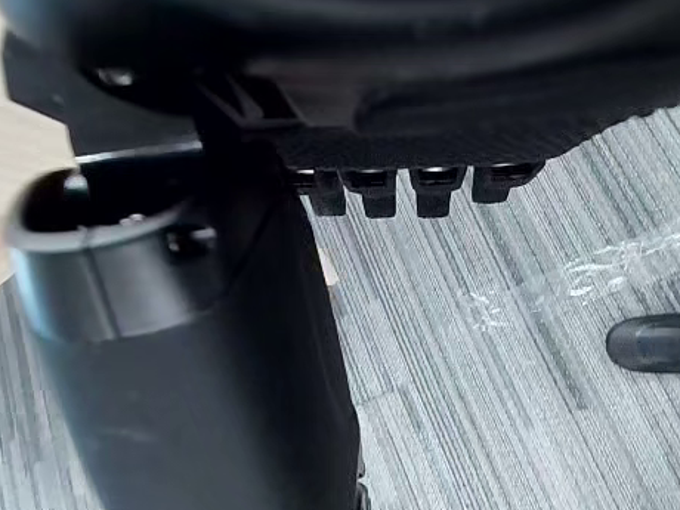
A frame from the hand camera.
<question>Depth reading at pixel (633, 275)?</question>
<answer>Around 53.0 centimetres.</answer>
<question>For this photo, is pixel (593, 147) or pixel (654, 478) closer to the camera?</question>
<answer>Pixel (654, 478).</answer>
<question>how far away is pixel (558, 184) from the camera in this shot</question>
<answer>Around 58.8 centimetres.</answer>
<question>How far into the scene is pixel (503, 395), counting from the camera?</question>
<answer>Around 58.6 centimetres.</answer>
<question>Which object, pixel (399, 142) or pixel (398, 391), has more distance to the camera?</question>
<answer>Pixel (398, 391).</answer>
